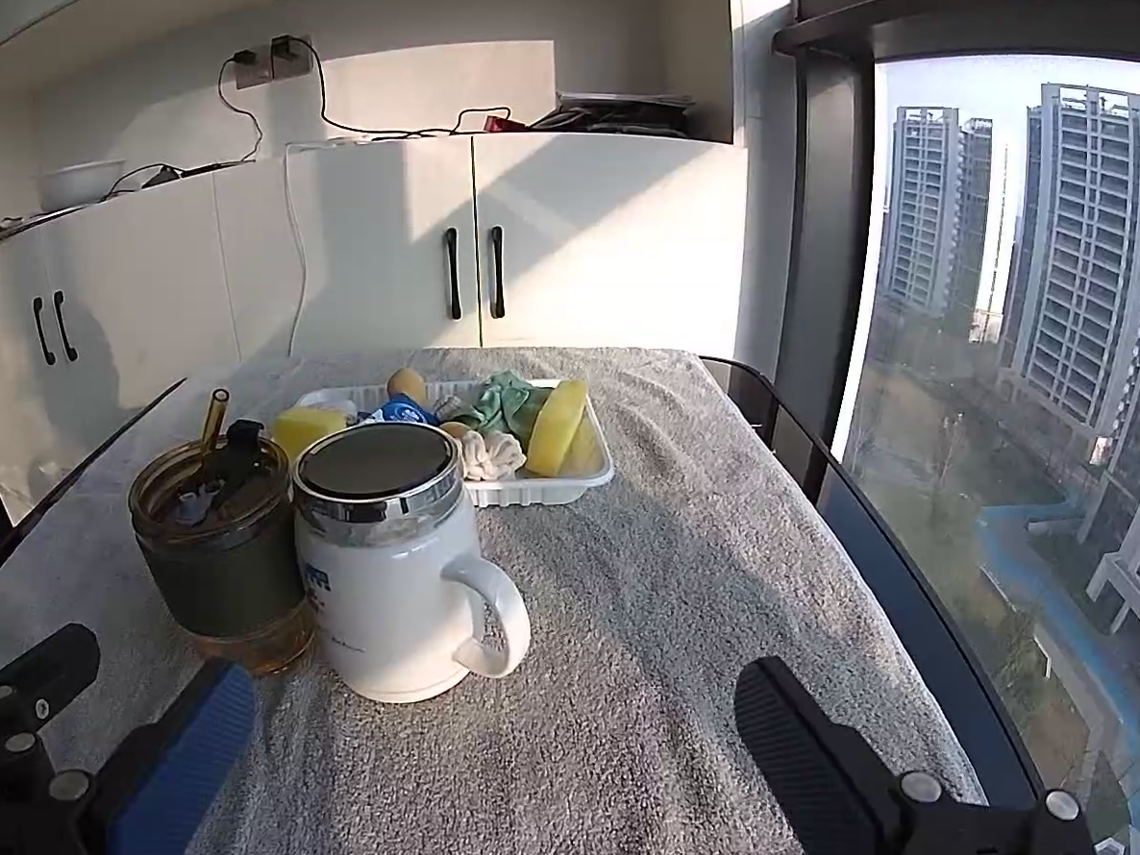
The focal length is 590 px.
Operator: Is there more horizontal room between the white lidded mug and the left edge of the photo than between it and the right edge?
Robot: No.
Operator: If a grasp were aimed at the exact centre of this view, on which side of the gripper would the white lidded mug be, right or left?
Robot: Left.
